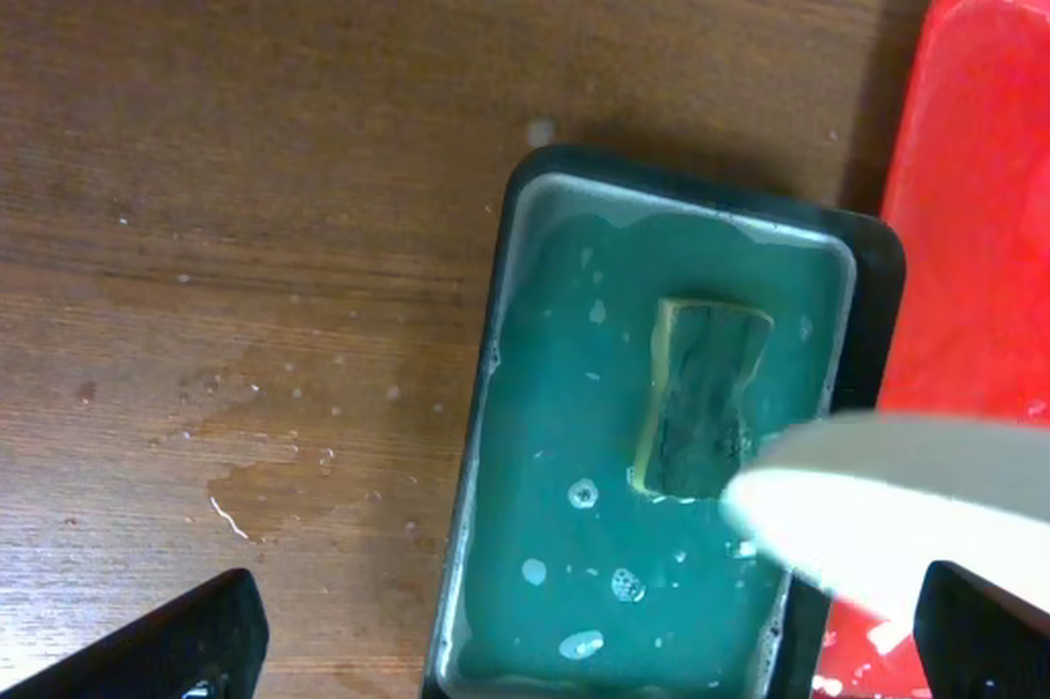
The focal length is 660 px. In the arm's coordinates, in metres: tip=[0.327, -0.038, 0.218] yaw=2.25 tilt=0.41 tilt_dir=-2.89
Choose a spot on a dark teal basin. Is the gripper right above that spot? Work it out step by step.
Dark teal basin: at (502, 408)
Spot straight below the gripper: (511, 398)
Offset right in the picture: about -0.004 m
Offset up in the picture: about -0.005 m
Picture right, in the arm's axes = (cos(yaw), sin(yaw)) = (cos(2.25), sin(2.25)) = (-0.628, 0.778)
Picture up, in the arm's axes = (-sin(yaw), cos(yaw)) = (-0.778, -0.628)
Move = offset right * picture right + offset up * picture up = -0.004 * (-0.628, 0.778) + (-0.005) * (-0.778, -0.628) = (0.006, 0.000) m
Goal = tip + move = (0.327, -0.038) + (0.006, 0.000) = (0.333, -0.038) m
Length of the move = sqrt(0.006^2 + 0.000^2) = 0.006 m
Lined up (within 0.02 m)? 0.006 < 0.02, so yes
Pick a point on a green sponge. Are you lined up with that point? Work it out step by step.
Green sponge: at (700, 398)
Spot straight below the gripper: (511, 398)
Offset right in the picture: about 0.088 m
Offset up in the picture: about 0.001 m
Picture right, in the arm's axes = (cos(yaw), sin(yaw)) = (cos(2.25), sin(2.25)) = (-0.628, 0.778)
Picture up, in the arm's axes = (-sin(yaw), cos(yaw)) = (-0.778, -0.628)
Move = offset right * picture right + offset up * picture up = 0.088 * (-0.628, 0.778) + 0.001 * (-0.778, -0.628) = (-0.056, 0.068) m
Goal = tip + move = (0.327, -0.038) + (-0.056, 0.068) = (0.271, 0.030) m
Length of the move = sqrt((-0.056)^2 + 0.068^2) = 0.088 m
Lined up (within 0.02 m)? 0.088 >= 0.02, so no
